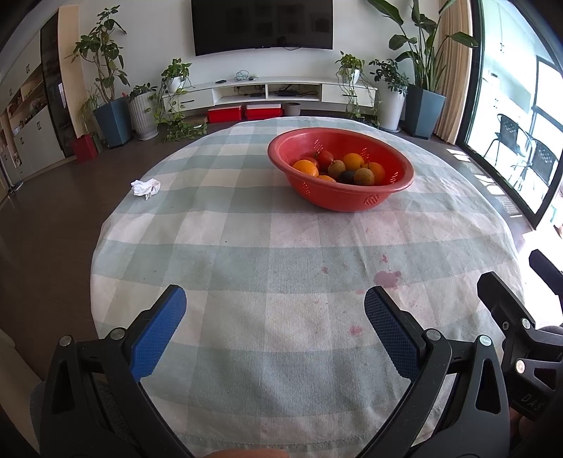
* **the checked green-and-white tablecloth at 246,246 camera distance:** 23.4 cm
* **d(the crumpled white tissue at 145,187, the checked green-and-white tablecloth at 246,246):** 20.2 cm
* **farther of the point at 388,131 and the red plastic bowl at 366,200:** The point at 388,131
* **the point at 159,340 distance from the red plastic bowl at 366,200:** 23.1 cm
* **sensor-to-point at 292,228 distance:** 25.3 cm
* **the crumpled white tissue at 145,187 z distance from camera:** 29.7 cm
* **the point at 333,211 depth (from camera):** 27.1 cm
